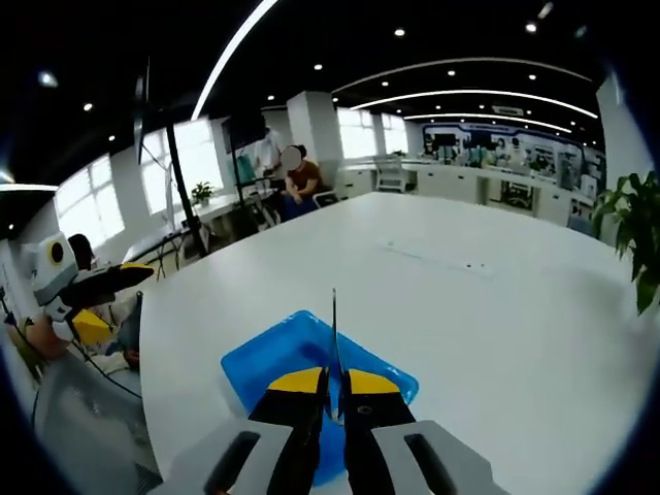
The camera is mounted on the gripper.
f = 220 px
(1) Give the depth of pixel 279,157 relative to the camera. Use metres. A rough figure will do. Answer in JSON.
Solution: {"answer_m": 2.20}
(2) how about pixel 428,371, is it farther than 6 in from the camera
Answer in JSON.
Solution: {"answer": true}
